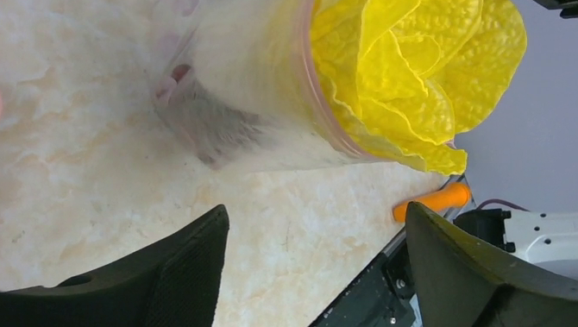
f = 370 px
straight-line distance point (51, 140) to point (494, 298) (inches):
12
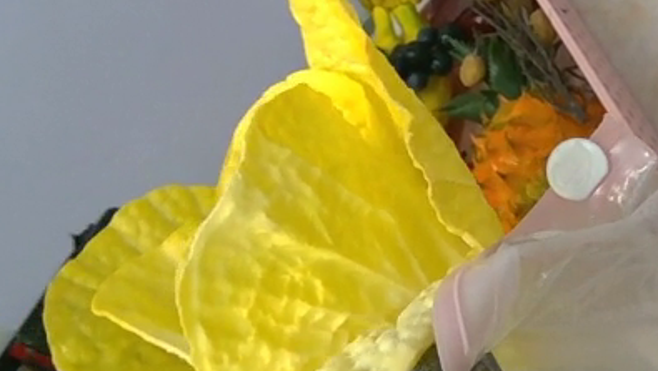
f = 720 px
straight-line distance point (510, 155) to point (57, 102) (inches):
16
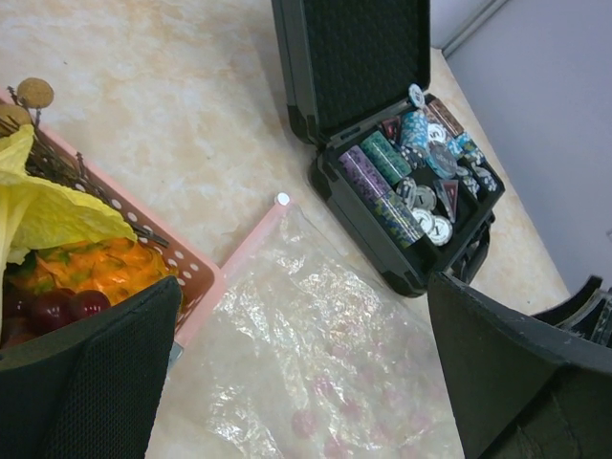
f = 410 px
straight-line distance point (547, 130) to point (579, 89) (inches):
4
